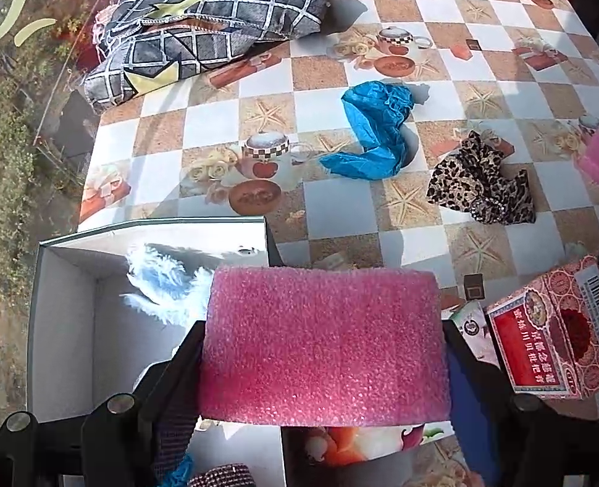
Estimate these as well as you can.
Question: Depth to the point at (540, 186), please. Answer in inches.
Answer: Approximately 13.8 inches.

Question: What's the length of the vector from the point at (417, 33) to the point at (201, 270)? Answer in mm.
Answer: Somewhere around 417 millimetres.

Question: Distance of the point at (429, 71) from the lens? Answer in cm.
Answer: Approximately 41.6 centimetres.

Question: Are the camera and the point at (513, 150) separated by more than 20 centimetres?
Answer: Yes.

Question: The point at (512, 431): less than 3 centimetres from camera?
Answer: No.

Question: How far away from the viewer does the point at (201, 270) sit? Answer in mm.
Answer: 300 millimetres.

